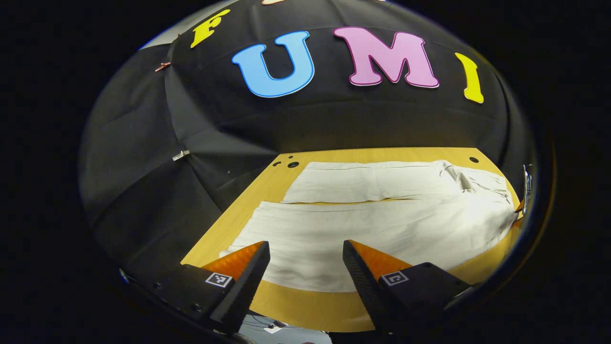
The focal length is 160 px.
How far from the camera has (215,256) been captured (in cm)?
30.7

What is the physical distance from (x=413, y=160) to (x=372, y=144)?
20.0 cm

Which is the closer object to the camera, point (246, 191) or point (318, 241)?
point (318, 241)

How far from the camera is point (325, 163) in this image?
0.628 meters

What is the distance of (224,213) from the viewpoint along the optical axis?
1.572ft

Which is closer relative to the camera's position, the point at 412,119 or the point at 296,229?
the point at 296,229

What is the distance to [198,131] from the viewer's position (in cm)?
65.2

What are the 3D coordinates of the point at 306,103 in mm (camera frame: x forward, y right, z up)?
(534, 4, 315)

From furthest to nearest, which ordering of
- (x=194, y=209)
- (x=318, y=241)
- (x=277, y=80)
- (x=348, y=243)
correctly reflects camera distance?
(x=194, y=209), (x=277, y=80), (x=318, y=241), (x=348, y=243)

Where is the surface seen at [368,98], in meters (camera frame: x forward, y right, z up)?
(0.457, 0.229, 0.317)

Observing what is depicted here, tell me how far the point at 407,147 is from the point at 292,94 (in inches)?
22.25

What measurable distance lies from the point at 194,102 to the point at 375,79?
0.859 meters

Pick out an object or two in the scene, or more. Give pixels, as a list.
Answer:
- wooden table [305,306]

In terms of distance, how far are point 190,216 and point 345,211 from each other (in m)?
0.849

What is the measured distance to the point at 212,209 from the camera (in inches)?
30.95

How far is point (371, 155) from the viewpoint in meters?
0.607

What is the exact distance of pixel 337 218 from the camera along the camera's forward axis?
1.185 feet

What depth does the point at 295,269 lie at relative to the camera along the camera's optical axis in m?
0.256
